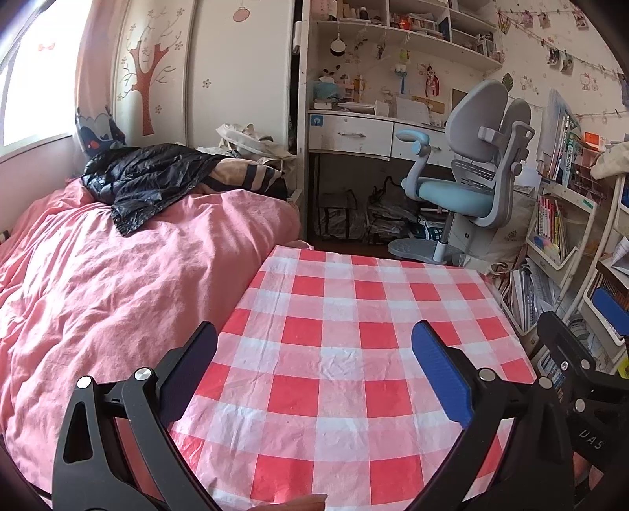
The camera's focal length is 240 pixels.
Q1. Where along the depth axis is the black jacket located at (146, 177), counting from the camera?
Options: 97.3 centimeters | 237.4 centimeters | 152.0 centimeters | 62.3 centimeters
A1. 62.3 centimeters

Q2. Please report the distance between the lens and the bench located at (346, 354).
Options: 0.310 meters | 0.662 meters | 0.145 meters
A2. 0.310 meters

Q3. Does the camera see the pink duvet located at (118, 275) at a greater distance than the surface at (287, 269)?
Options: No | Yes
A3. No

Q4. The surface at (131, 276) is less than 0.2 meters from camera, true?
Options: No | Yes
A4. No

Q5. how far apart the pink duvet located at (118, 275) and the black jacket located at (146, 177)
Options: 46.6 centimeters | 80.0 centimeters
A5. 46.6 centimeters

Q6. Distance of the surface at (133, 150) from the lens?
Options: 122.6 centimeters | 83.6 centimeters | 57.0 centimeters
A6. 83.6 centimeters

